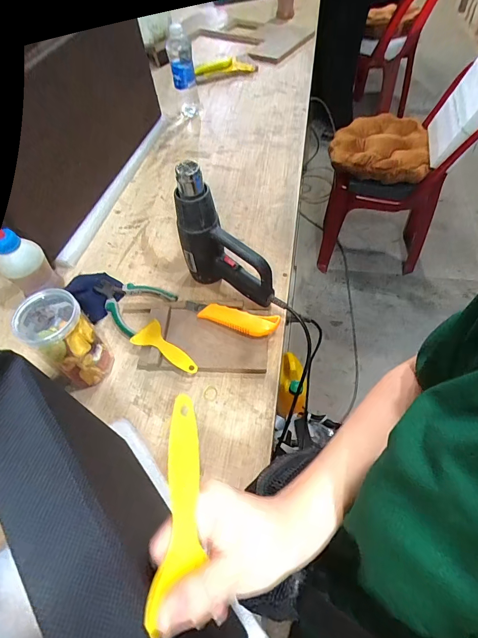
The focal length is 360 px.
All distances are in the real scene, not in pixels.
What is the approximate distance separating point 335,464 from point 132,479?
283mm

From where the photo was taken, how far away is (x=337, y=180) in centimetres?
151.2

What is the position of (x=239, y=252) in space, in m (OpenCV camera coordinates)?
(0.001, -0.105, 0.572)

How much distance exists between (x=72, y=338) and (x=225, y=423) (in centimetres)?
24.6

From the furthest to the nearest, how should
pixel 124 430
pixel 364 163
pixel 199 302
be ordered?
pixel 364 163
pixel 199 302
pixel 124 430

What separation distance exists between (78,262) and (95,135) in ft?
1.749

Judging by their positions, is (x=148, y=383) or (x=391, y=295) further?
(x=391, y=295)

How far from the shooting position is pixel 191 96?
1.044m

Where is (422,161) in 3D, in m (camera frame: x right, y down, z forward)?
(0.719, -0.616, 1.421)

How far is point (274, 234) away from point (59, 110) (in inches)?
28.55

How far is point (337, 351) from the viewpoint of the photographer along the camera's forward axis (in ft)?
5.104

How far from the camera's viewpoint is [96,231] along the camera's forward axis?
779 millimetres

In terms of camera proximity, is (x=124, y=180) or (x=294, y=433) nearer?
(x=124, y=180)

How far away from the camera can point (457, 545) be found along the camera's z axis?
16.4 centimetres

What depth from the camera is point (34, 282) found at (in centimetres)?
63.4

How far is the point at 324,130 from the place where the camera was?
257.4 cm

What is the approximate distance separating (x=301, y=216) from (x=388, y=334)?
818 mm

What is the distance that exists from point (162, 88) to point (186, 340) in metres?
0.829

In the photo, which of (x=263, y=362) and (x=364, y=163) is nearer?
(x=263, y=362)

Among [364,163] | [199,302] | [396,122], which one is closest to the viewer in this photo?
[199,302]

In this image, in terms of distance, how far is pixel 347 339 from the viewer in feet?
5.257

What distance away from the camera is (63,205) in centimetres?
121.4

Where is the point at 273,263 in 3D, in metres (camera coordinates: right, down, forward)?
(0.067, -0.109, 0.712)
